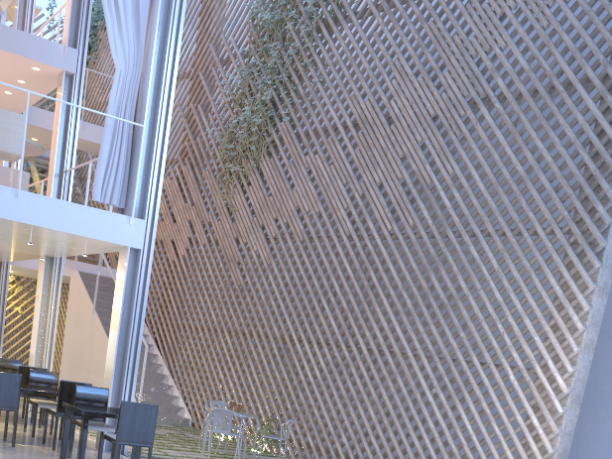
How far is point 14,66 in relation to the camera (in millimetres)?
6896

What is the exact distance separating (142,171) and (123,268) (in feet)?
1.85

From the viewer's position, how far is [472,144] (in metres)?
5.59

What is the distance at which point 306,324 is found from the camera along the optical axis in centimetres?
642

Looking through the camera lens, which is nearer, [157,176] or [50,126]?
[157,176]

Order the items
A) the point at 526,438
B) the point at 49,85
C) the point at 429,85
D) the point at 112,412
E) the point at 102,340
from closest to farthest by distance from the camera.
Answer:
the point at 112,412, the point at 526,438, the point at 429,85, the point at 49,85, the point at 102,340

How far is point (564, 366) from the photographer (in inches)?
182

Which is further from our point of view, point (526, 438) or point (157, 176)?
point (157, 176)

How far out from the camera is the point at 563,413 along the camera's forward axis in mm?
4634

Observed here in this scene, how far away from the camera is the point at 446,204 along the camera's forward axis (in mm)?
5618

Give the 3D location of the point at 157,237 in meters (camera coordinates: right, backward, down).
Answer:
(-1.47, -8.55, 0.07)

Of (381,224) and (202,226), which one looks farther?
(202,226)

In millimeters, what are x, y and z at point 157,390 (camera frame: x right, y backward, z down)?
(-1377, -7591, 1417)

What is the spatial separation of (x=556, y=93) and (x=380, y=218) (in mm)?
1346

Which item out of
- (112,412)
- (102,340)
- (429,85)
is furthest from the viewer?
(102,340)

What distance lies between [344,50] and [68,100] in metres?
2.09

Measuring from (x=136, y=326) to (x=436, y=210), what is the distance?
2.06 metres

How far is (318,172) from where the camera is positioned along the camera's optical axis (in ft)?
22.0

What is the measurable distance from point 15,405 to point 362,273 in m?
2.66

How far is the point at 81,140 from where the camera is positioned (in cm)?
895

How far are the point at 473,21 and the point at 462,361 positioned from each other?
6.80 feet

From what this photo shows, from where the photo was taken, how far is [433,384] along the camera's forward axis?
5293 millimetres

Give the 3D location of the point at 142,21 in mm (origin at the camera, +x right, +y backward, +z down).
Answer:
(-937, -5270, -1101)
